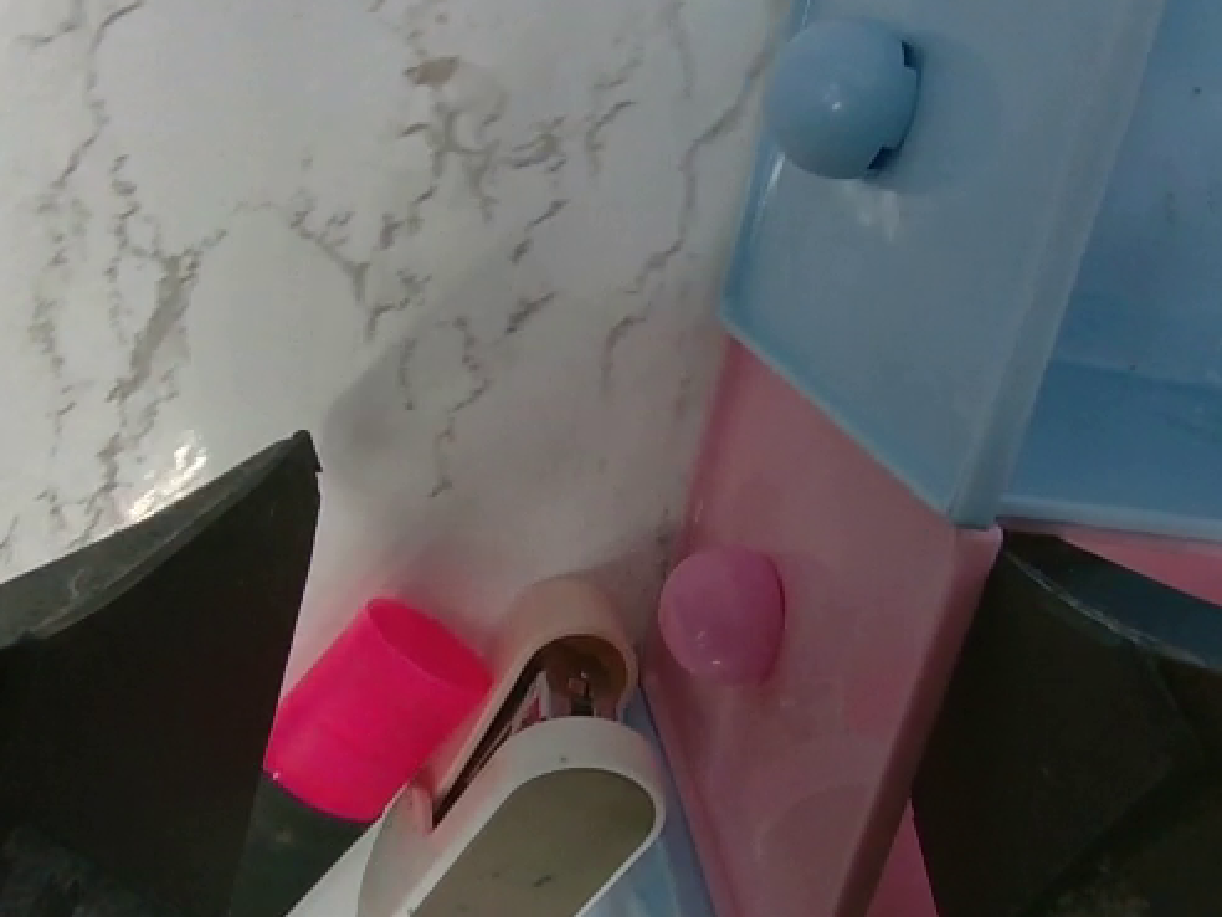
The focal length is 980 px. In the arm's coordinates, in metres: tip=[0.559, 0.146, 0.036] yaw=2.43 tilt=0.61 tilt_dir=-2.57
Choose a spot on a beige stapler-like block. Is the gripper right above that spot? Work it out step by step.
Beige stapler-like block: pixel (545, 791)
Spot straight below the gripper: (555, 427)
Offset right in the image ≈ -0.008 m
Offset up in the image ≈ -0.045 m
Image right, in the arm's axes = (cos(yaw), sin(yaw)) = (cos(2.43), sin(2.43)) = (-0.757, 0.653)
Image up, in the arm's axes = (-sin(yaw), cos(yaw)) = (-0.653, -0.757)
Move = offset right × image right + offset up × image up = -0.008 × (-0.757, 0.653) + (-0.045) × (-0.653, -0.757) = (0.035, 0.029) m
New position = tip + move = (0.559, 0.146) + (0.035, 0.029) = (0.594, 0.175) m
Distance to move = √(0.035² + 0.029²) = 0.045 m
Lined up (within 0.02 m)? 0.045 ≥ 0.02, so no
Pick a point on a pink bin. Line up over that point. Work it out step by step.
Pink bin: pixel (853, 731)
Spot straight below the gripper: (555, 427)
Offset right in the image ≈ 0.025 m
Offset up in the image ≈ -0.017 m
Image right, in the arm's axes = (cos(yaw), sin(yaw)) = (cos(2.43), sin(2.43)) = (-0.757, 0.653)
Image up, in the arm's axes = (-sin(yaw), cos(yaw)) = (-0.653, -0.757)
Move = offset right × image right + offset up × image up = 0.025 × (-0.757, 0.653) + (-0.017) × (-0.653, -0.757) = (-0.008, 0.029) m
New position = tip + move = (0.559, 0.146) + (-0.008, 0.029) = (0.551, 0.175) m
Distance to move = √((-0.008)² + 0.029²) = 0.030 m
Already lined up (within 0.02 m)? 0.030 ≥ 0.02, so no
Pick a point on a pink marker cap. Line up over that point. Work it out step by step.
Pink marker cap: pixel (373, 711)
Spot straight below the gripper: (555, 427)
Offset right in the image ≈ -0.033 m
Offset up in the image ≈ -0.040 m
Image right, in the arm's axes = (cos(yaw), sin(yaw)) = (cos(2.43), sin(2.43)) = (-0.757, 0.653)
Image up, in the arm's axes = (-sin(yaw), cos(yaw)) = (-0.653, -0.757)
Move = offset right × image right + offset up × image up = -0.033 × (-0.757, 0.653) + (-0.040) × (-0.653, -0.757) = (0.051, 0.009) m
New position = tip + move = (0.559, 0.146) + (0.051, 0.009) = (0.610, 0.155) m
Distance to move = √(0.051² + 0.009²) = 0.052 m
Already lined up (within 0.02 m)? 0.052 ≥ 0.02, so no
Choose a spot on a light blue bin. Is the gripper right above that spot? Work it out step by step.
Light blue bin: pixel (1014, 232)
Spot straight below the gripper: (555, 427)
Offset right in the image ≈ 0.032 m
Offset up in the image ≈ 0.045 m
Image right, in the arm's axes = (cos(yaw), sin(yaw)) = (cos(2.43), sin(2.43)) = (-0.757, 0.653)
Image up, in the arm's axes = (-sin(yaw), cos(yaw)) = (-0.653, -0.757)
Move = offset right × image right + offset up × image up = 0.032 × (-0.757, 0.653) + 0.045 × (-0.653, -0.757) = (-0.054, -0.013) m
New position = tip + move = (0.559, 0.146) + (-0.054, -0.013) = (0.505, 0.133) m
Distance to move = √((-0.054)² + (-0.013)²) = 0.056 m
Lined up (within 0.02 m)? 0.056 ≥ 0.02, so no
